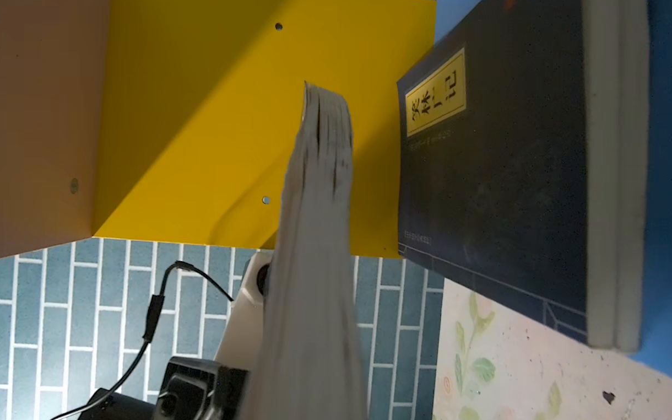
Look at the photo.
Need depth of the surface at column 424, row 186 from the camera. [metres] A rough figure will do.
0.26 m
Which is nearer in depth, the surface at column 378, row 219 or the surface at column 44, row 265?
the surface at column 378, row 219
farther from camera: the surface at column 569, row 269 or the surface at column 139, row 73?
the surface at column 139, row 73
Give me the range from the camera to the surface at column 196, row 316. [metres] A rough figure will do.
0.60 m
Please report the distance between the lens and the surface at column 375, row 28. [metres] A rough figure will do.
0.30 m
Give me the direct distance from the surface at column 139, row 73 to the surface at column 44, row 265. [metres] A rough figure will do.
0.46 m
